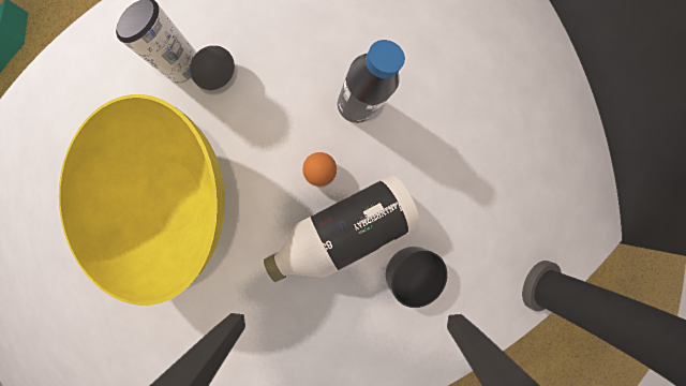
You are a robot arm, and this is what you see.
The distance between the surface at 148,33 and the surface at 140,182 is 196 millimetres.
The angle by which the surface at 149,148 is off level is 43°.
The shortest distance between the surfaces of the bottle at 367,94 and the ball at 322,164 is 52 millimetres.
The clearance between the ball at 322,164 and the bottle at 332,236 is 24 millimetres.
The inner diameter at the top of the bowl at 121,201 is 202 millimetres.
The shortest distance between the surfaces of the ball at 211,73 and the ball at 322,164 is 137 millimetres.
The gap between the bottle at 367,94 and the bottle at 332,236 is 73 millimetres.
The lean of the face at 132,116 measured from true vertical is 17°.
